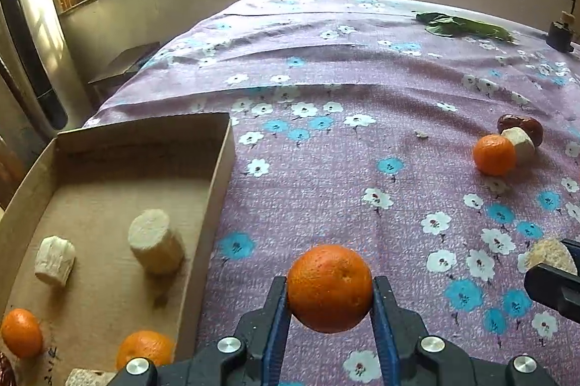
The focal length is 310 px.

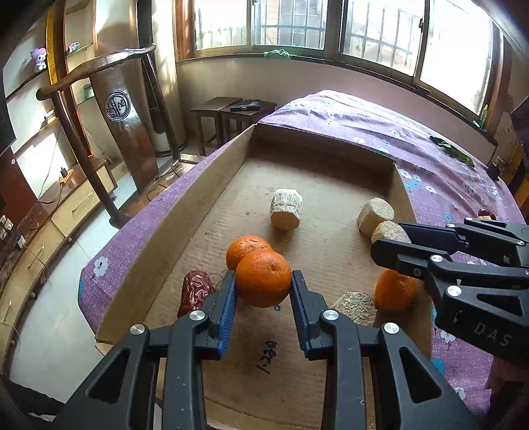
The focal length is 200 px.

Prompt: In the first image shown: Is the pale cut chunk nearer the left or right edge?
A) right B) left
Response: B)

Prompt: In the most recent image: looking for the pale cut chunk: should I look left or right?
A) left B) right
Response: B)

